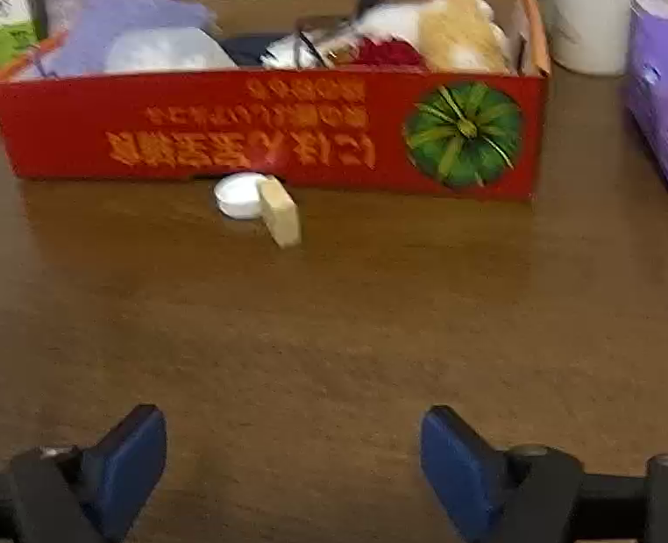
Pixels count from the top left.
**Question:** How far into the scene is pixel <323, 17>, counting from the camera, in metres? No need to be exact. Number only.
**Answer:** 0.50

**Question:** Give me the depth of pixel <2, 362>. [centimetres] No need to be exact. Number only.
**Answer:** 25

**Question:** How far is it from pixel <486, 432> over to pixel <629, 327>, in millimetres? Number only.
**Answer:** 83

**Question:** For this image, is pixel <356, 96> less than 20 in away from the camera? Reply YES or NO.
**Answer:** YES.

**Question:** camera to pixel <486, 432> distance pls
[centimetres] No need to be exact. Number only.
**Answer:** 21

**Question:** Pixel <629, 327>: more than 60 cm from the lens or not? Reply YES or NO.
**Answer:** NO.

